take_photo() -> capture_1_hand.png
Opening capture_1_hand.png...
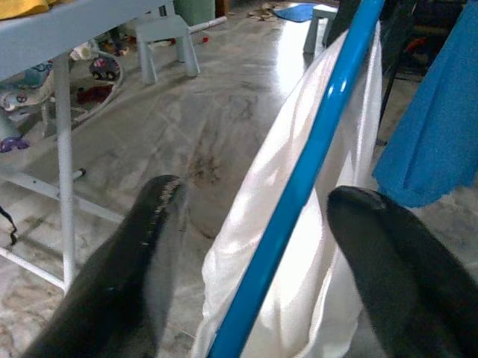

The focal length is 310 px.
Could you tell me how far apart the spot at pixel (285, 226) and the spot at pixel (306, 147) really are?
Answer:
About 3.4 centimeters apart.
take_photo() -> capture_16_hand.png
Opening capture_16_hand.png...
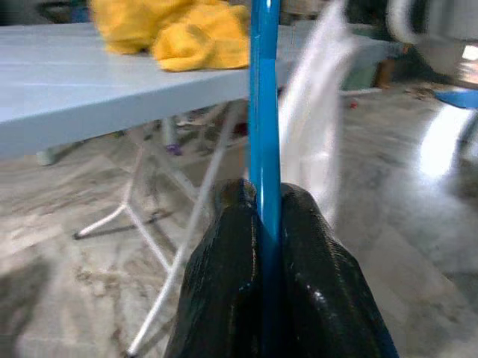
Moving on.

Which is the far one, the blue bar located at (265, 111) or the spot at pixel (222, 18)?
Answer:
The spot at pixel (222, 18) is farther.
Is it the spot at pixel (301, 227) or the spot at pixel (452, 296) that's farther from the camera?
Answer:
I'd go with the spot at pixel (452, 296).
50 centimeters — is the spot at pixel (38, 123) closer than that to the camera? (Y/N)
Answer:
Y
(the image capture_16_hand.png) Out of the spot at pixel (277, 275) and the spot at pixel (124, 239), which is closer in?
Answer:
That would be the spot at pixel (277, 275).
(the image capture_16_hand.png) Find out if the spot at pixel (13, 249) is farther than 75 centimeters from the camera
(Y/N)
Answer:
Y
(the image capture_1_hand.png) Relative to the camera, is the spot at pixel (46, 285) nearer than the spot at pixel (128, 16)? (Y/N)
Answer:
N
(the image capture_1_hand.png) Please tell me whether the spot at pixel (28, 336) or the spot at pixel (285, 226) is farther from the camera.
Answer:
My answer is the spot at pixel (28, 336).
